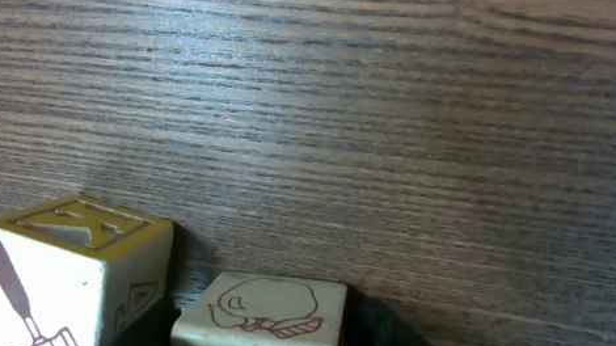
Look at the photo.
which direction should the robot hand go, and how much, to face the hammer cube at pixel 71,299 straight on
left by 38 mm and up by 14 mm

Euclidean distance, fingertips → the sketch cube at pixel 260,333?
20 mm

